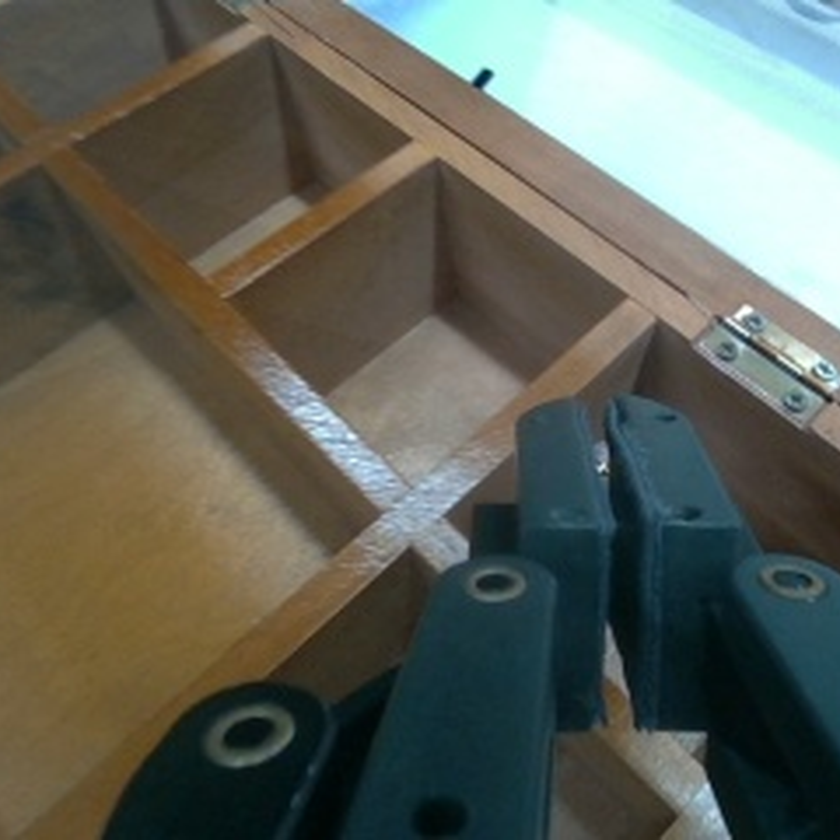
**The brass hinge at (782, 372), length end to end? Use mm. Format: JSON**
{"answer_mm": 25}

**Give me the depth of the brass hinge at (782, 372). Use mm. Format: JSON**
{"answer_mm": 139}

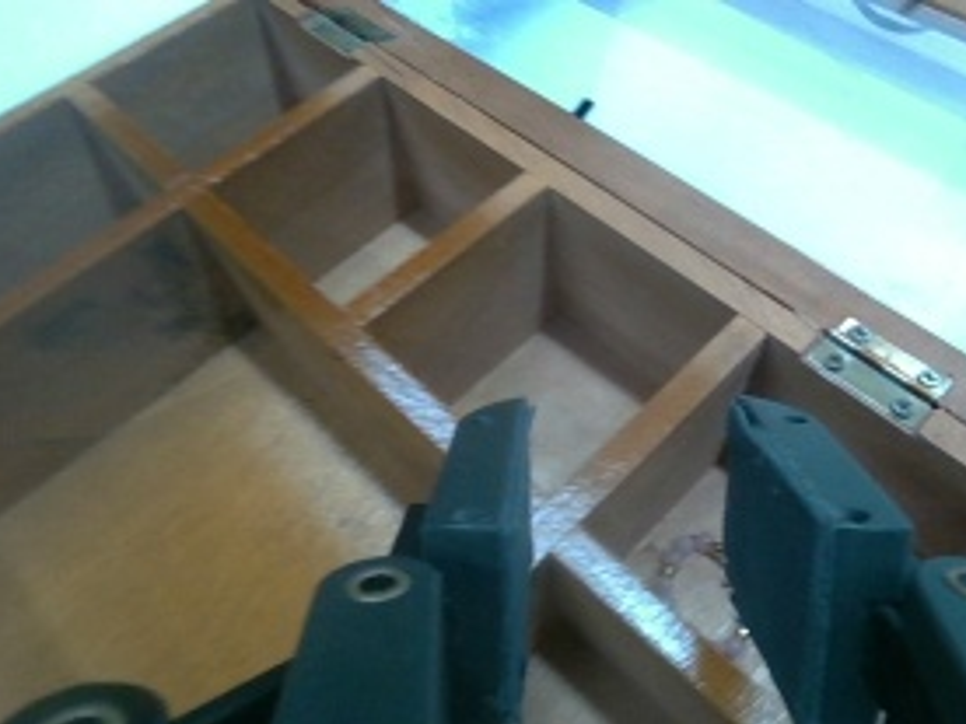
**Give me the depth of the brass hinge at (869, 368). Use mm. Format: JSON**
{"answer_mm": 148}

